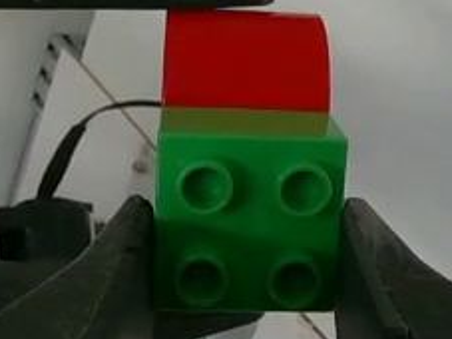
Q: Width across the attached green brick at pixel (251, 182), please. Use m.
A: 0.031 m
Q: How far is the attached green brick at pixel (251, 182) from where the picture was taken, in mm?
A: 132 mm
